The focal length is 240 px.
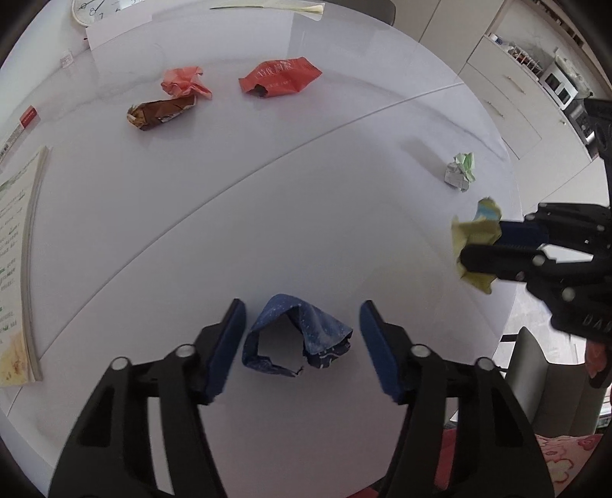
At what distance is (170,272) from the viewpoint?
12.5cm

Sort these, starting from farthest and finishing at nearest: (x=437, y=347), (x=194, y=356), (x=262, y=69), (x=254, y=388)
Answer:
(x=262, y=69) > (x=437, y=347) > (x=254, y=388) > (x=194, y=356)

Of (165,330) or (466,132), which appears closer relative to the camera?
(165,330)

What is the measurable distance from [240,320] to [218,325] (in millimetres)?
16

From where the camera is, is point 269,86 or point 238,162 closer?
point 238,162

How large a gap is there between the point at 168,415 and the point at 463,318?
0.192 m

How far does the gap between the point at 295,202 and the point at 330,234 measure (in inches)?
1.22

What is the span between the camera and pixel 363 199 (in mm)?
164

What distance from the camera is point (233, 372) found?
11.2 centimetres

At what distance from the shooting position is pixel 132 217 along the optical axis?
5.16 inches

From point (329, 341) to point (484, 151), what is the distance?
33.8cm

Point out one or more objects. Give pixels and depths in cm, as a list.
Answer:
- glossy white desk [267,214]: 14.8 cm
- crumpled blue foil wrapper [318,329]: 9.9 cm

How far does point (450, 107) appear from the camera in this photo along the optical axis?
10.36 inches

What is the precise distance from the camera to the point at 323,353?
96 millimetres

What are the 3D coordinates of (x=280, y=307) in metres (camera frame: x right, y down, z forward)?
(-0.010, 0.027, 0.106)

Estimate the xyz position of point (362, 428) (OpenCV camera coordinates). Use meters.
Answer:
(0.037, 0.109, 0.110)

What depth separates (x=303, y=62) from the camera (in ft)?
0.603

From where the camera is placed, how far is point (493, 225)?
104 mm
